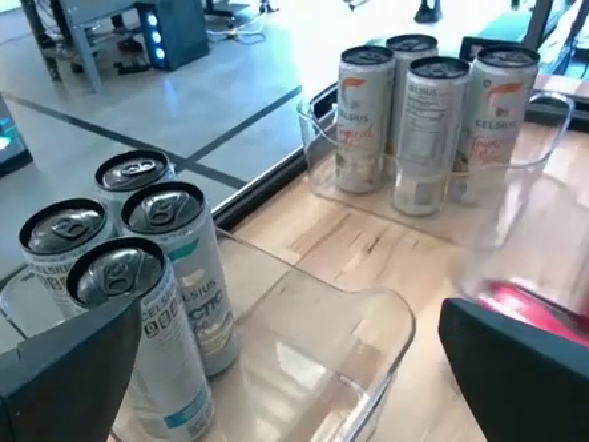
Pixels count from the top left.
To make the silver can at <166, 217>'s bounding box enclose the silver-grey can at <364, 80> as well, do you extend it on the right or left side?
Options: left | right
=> right
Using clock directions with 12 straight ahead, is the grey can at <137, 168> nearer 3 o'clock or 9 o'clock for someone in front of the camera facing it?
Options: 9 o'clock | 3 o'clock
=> 3 o'clock
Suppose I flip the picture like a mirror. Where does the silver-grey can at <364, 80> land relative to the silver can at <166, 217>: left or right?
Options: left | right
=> left
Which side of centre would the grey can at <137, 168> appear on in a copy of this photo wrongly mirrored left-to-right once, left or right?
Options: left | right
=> right
